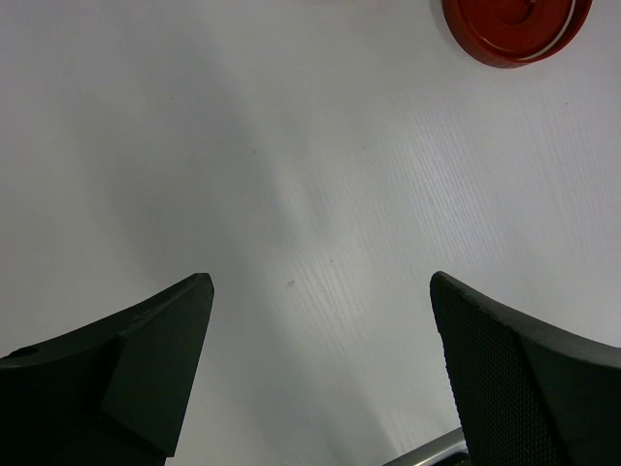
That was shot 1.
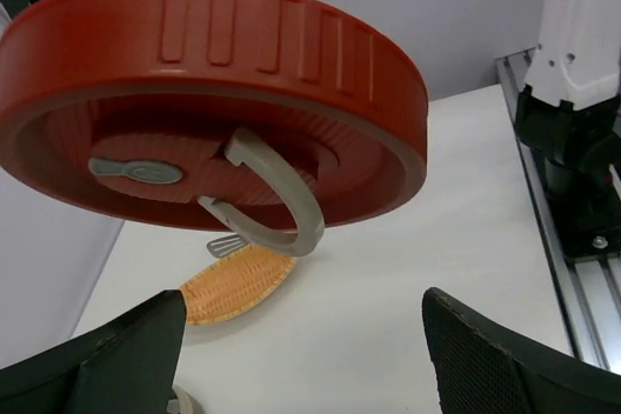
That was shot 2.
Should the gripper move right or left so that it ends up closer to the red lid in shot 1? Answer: right
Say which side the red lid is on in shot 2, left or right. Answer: left
